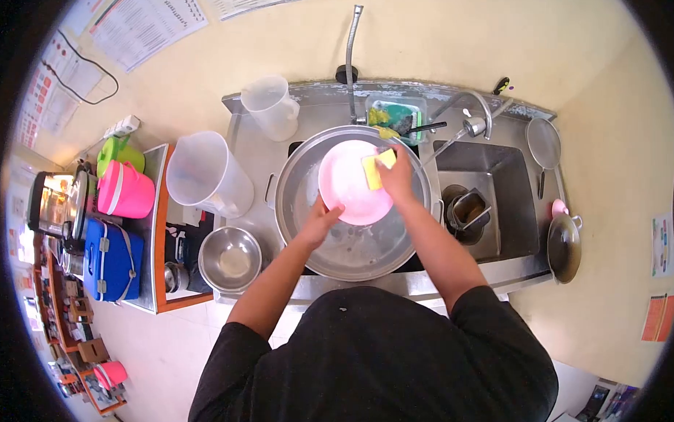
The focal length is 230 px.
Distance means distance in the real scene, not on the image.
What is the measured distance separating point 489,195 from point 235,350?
4.001 ft

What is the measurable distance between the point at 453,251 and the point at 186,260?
171.5cm

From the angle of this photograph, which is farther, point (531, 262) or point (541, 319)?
point (541, 319)

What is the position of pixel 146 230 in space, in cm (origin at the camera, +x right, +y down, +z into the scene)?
(-84.5, 8.6, 71.9)

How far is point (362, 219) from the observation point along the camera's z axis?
1.656ft

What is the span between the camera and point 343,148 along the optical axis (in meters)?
0.534

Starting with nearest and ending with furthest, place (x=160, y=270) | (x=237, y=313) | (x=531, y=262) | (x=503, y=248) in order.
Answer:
(x=237, y=313)
(x=531, y=262)
(x=160, y=270)
(x=503, y=248)

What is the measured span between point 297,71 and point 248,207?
1.625ft

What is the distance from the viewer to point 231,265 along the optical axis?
2.184 feet

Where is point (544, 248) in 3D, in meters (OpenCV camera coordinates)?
(0.886, 0.164, 0.641)

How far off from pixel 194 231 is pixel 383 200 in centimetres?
158.3

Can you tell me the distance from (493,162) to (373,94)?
0.730 m

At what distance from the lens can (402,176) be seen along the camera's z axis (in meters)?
0.482

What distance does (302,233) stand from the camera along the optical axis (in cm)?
45.0

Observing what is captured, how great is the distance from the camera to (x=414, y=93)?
69.4 cm

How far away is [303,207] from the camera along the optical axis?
82.7 cm

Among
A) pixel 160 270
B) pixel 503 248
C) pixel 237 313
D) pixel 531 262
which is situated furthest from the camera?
pixel 503 248

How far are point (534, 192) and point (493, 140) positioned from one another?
29.1 cm

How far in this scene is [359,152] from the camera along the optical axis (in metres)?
0.544

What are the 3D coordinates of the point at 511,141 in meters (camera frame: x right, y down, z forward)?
(0.754, -0.305, 0.719)

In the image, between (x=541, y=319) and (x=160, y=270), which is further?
(x=541, y=319)

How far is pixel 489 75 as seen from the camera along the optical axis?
588 mm
